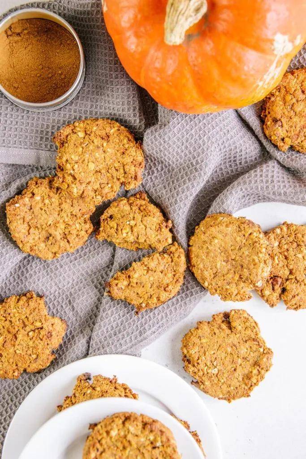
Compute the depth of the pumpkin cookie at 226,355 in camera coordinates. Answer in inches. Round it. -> Approximately 21 inches
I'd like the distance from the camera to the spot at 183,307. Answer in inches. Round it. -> Approximately 21 inches
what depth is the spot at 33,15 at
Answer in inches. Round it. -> Approximately 20 inches
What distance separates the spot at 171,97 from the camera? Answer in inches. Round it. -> Approximately 18 inches
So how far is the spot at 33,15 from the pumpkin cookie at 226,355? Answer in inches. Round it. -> Approximately 12 inches
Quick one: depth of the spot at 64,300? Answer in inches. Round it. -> Approximately 22 inches
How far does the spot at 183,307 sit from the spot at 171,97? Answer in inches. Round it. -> Approximately 7 inches
